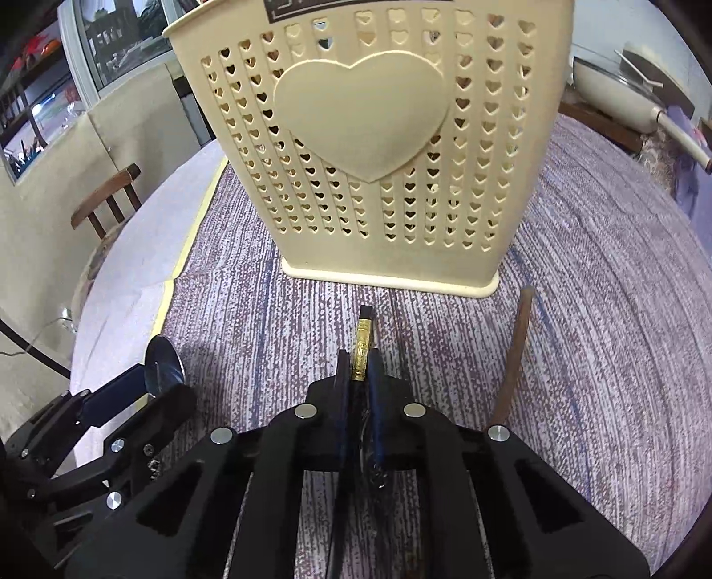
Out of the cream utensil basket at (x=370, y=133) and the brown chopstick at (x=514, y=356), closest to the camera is the cream utensil basket.
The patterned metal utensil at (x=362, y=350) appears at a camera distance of 12.5 cm.
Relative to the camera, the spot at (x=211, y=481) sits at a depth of 4.8 cm.
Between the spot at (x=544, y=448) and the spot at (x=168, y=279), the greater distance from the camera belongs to the spot at (x=168, y=279).
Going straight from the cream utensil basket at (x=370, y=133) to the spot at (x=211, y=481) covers 11.2 cm.
